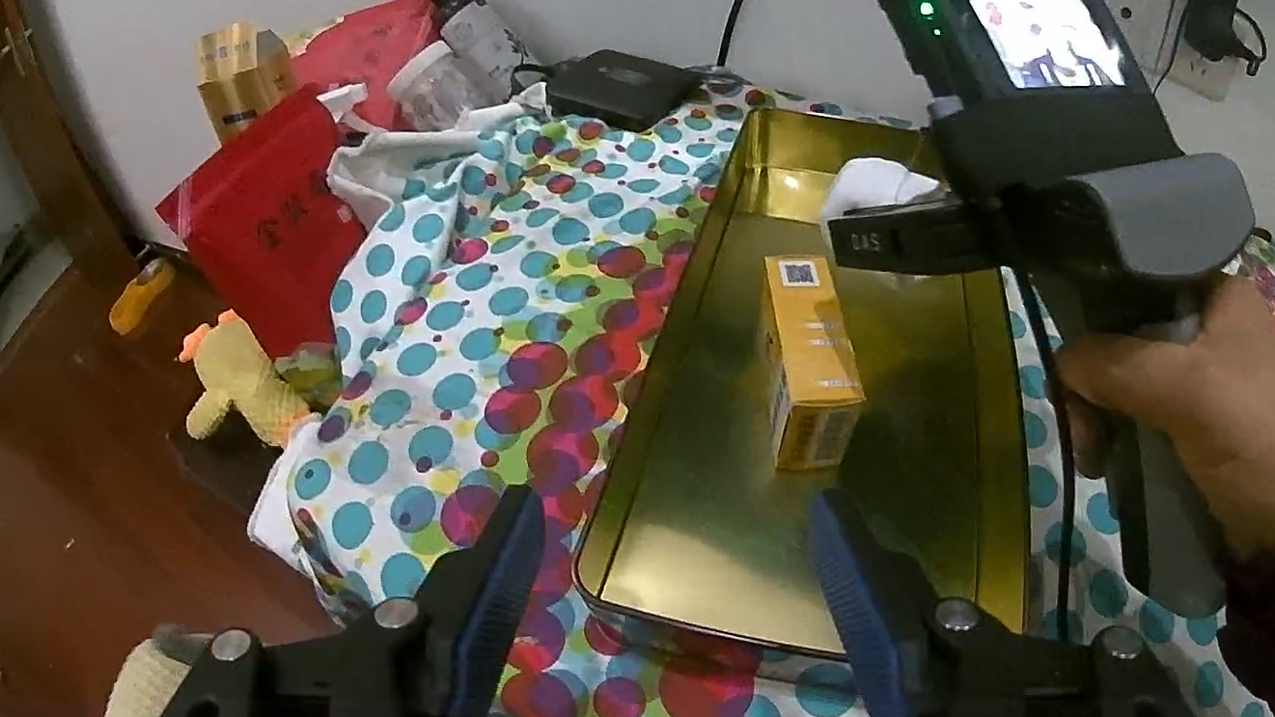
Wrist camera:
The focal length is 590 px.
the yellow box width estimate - 3 centimeters
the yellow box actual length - 10 centimeters
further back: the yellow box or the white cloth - the white cloth
